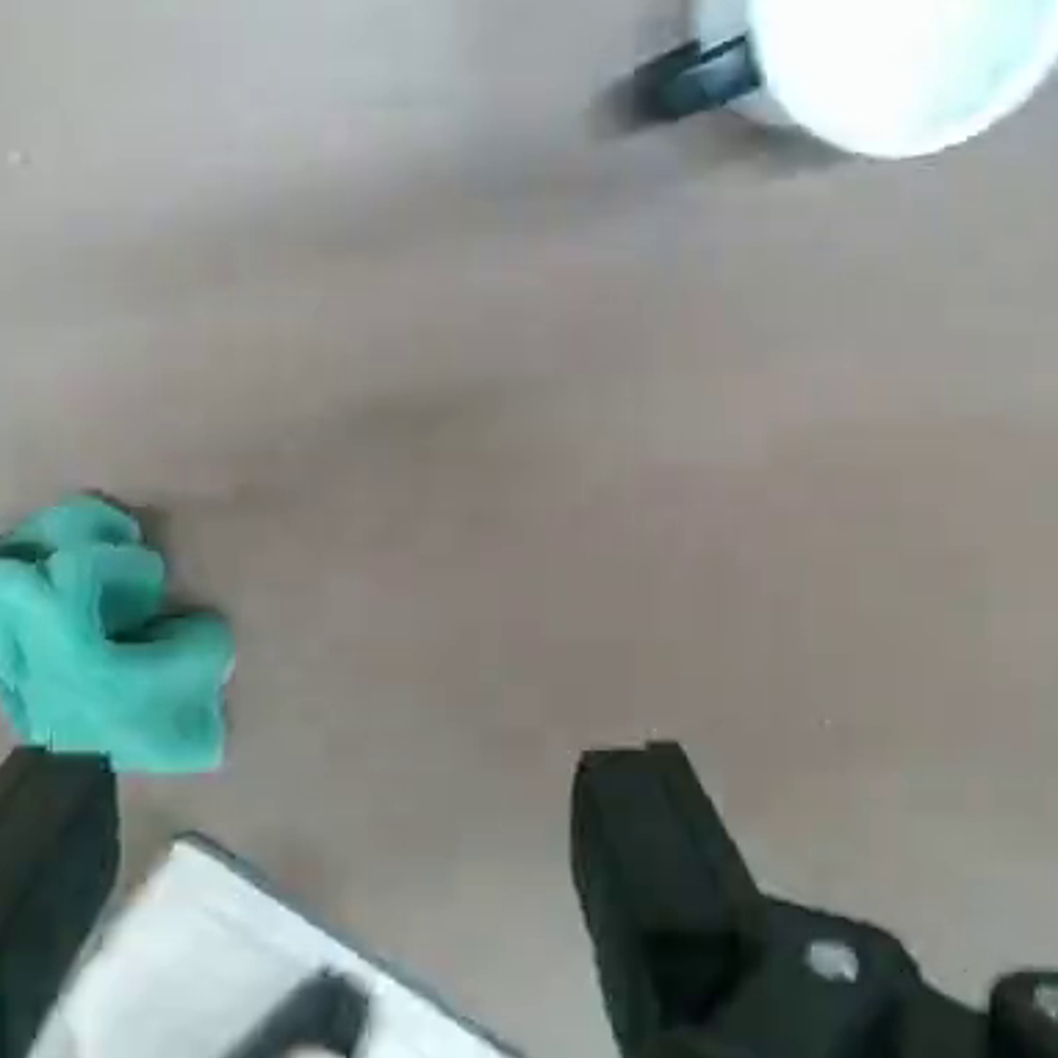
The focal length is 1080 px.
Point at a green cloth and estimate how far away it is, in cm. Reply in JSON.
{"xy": [95, 674], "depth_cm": 39.6}
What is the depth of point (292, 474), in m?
0.431
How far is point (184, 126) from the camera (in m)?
0.387
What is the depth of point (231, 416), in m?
0.422
